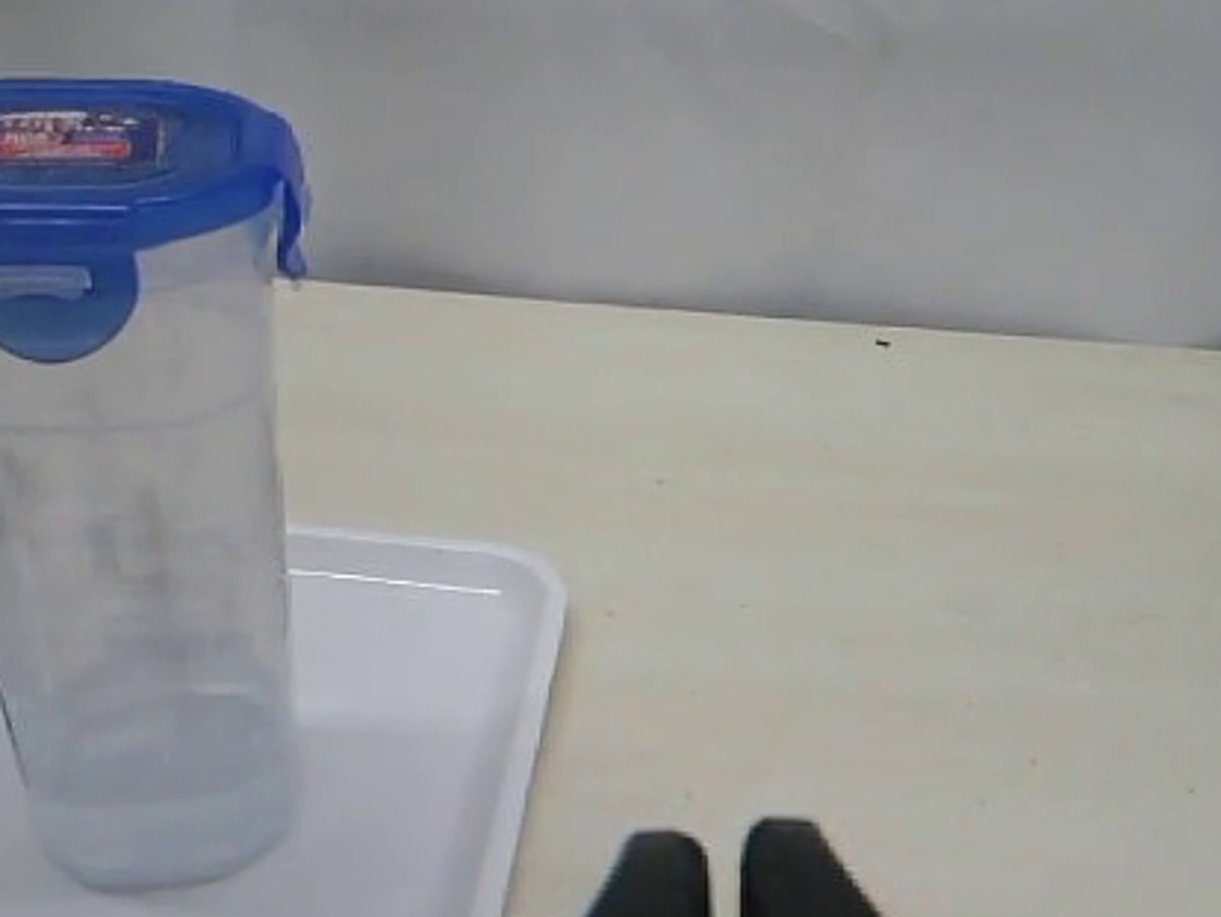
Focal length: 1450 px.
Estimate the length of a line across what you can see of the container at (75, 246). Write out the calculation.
True span ≈ 18.6 cm
Opposite edges: (54, 81), (54, 859)
Span in the image = 859 − 81 = 778 px
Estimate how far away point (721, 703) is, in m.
0.448
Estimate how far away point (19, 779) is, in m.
0.397
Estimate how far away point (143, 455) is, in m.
0.295
